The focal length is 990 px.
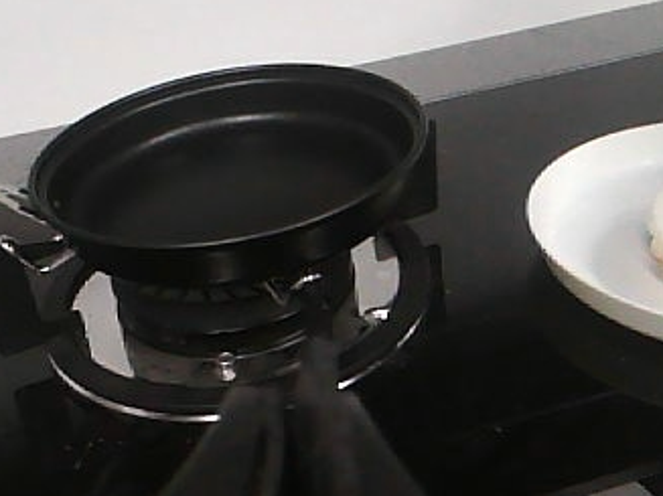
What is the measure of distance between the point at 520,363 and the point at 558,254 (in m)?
0.05

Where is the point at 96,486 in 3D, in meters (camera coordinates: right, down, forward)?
(-0.087, 0.089, 0.368)

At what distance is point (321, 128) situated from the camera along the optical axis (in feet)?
1.52

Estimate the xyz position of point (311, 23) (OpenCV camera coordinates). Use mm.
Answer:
(-14, -158, 695)

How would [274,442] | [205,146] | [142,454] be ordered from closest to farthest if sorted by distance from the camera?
[274,442] < [142,454] < [205,146]

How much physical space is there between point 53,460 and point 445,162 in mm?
284

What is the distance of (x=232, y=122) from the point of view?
0.48 metres

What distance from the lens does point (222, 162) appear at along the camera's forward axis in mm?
458

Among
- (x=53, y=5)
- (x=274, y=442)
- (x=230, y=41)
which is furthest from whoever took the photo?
(x=230, y=41)

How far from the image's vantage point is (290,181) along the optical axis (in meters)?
0.43

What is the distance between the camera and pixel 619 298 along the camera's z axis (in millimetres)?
394

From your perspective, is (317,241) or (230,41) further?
(230,41)

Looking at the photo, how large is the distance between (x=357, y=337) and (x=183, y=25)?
33.4cm

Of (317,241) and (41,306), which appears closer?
(317,241)

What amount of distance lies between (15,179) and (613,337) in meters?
0.38

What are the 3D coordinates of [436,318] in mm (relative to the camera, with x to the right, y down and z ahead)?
(46, 31, 436)

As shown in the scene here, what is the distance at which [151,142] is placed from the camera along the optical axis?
1.531ft

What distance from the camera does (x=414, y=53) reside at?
2.392ft

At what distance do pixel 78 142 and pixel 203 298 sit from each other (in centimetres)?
10.1

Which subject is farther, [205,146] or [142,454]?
[205,146]

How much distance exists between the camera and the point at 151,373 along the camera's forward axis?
407 mm

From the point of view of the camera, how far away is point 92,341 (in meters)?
0.43

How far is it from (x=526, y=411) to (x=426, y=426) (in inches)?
1.49
